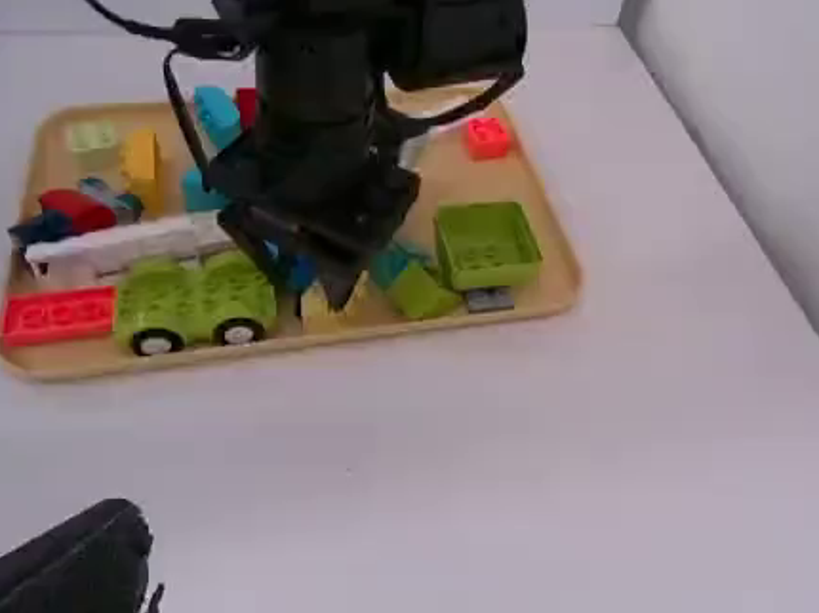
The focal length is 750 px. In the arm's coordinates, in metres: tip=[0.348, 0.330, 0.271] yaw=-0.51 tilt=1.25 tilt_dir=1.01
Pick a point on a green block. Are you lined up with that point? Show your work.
Green block: pixel (484, 240)
Going straight down, the gripper lands: below the picture
Gap right in the picture ≈ 0.023 m
Gap up in the picture ≈ 0.340 m
Picture right, in the arm's axes = (cos(yaw), sin(yaw)) = (cos(-0.51), sin(-0.51)) = (0.873, -0.488)
Picture up, in the arm's axes = (-sin(yaw), cos(yaw)) = (0.488, 0.873)
Move = gap right × picture right + gap up × picture up = 0.023 × (0.873, -0.488) + 0.340 × (0.488, 0.873) = (0.186, 0.286) m
Goal = tip + move = (0.348, 0.330) + (0.186, 0.286) = (0.534, 0.616) m
Distance to move = √(0.186² + 0.286²) = 0.341 m
Lined up (within 0.02 m)? 0.341 ≥ 0.02, so no
